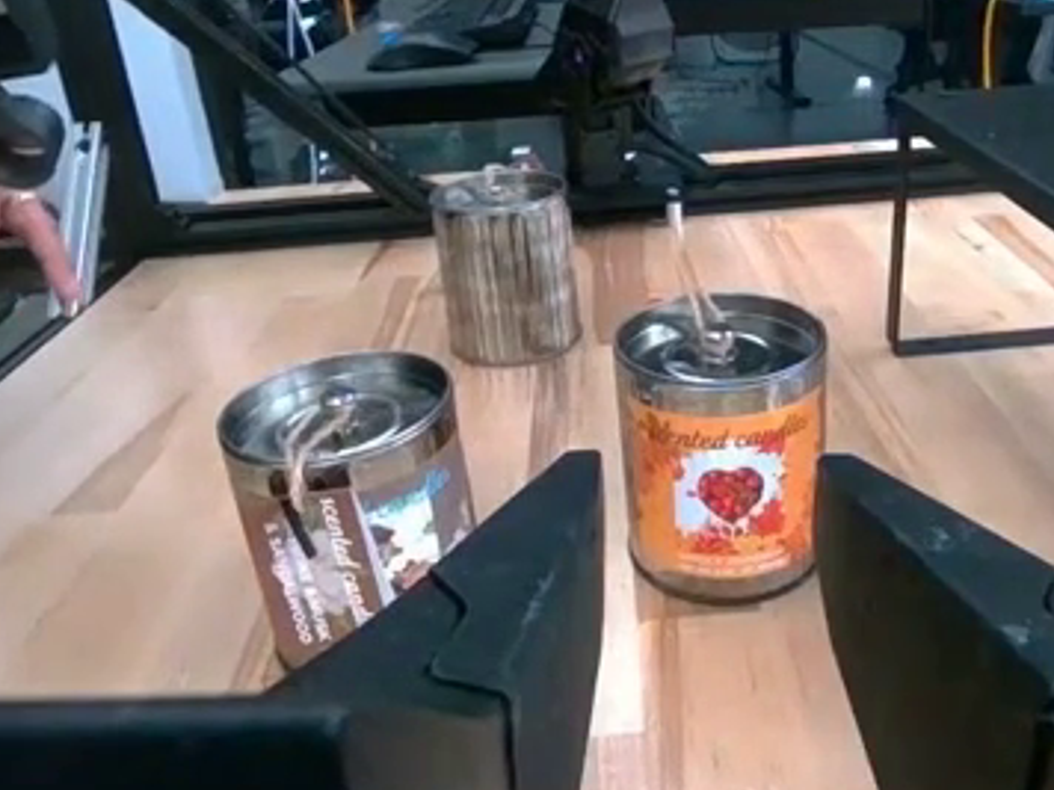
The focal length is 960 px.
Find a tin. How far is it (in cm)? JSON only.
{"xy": [341, 451], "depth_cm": 28.9}
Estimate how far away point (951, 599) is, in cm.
7.1
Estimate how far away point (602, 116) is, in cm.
73.2
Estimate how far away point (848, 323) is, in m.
0.57
